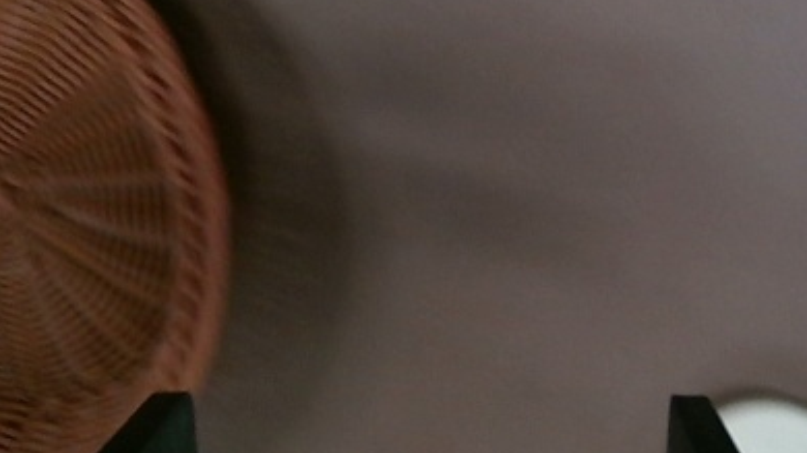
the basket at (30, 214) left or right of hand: left
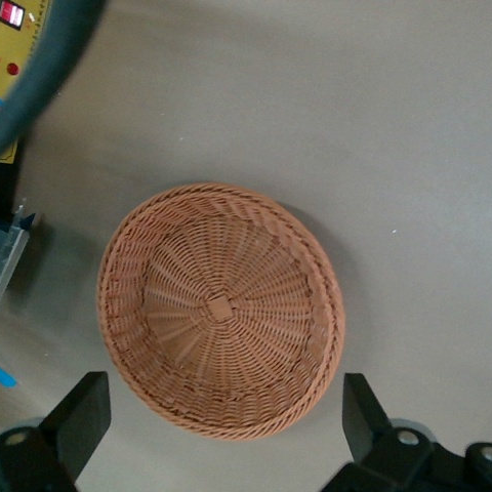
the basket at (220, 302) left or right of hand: left
